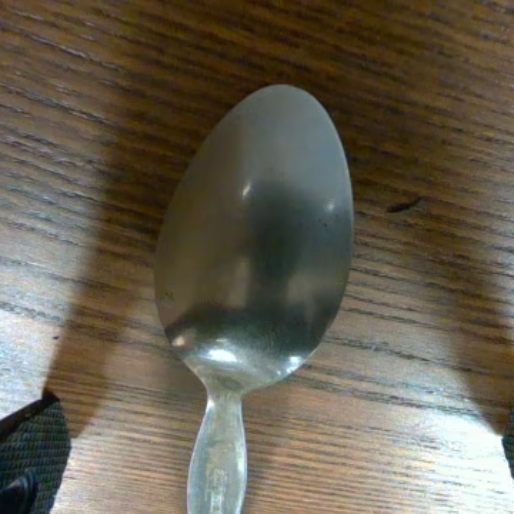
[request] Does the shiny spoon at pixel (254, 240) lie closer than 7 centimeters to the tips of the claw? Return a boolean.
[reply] true
